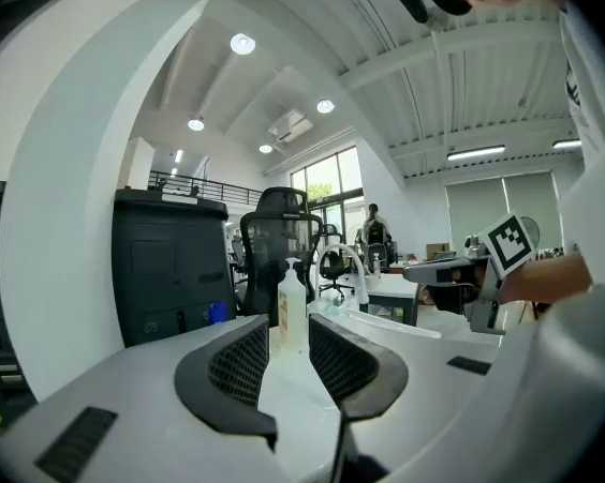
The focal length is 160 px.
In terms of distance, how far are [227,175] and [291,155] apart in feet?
8.71

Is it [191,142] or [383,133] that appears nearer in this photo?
[383,133]

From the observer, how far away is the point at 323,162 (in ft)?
19.56

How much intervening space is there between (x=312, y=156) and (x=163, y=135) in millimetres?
5448

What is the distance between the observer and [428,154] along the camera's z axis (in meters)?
2.90

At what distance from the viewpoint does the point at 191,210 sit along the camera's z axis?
1.783ft

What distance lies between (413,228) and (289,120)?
17.114 feet

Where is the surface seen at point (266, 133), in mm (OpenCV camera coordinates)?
(-1351, -4254, 5513)

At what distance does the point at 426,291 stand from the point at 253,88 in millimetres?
5950

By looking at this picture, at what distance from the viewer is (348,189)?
17.816ft

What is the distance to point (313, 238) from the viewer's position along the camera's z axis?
1.06m

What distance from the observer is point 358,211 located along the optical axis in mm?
5245

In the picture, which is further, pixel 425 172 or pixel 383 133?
pixel 425 172

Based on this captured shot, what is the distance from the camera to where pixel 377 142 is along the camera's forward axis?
7.331ft

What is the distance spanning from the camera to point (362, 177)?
5.00 meters

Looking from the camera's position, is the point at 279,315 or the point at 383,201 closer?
the point at 279,315

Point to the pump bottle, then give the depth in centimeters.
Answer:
(291, 311), 50.4 centimeters

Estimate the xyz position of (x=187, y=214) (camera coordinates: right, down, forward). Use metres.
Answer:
(-0.452, -0.105, 0.544)
